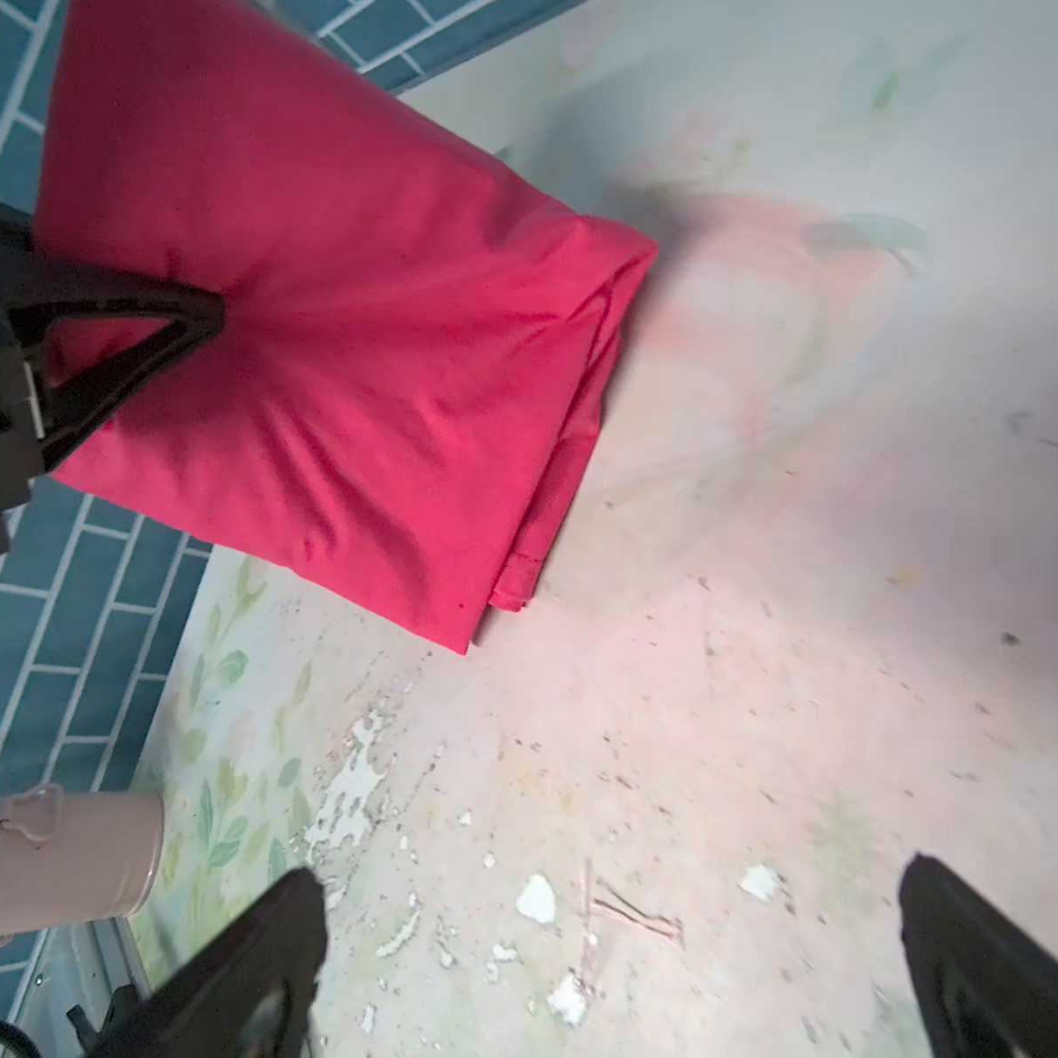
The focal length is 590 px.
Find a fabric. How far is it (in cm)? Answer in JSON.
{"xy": [368, 443], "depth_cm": 25.0}
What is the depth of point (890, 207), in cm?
22.6
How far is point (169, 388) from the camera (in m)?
0.21
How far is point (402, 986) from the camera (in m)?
0.28
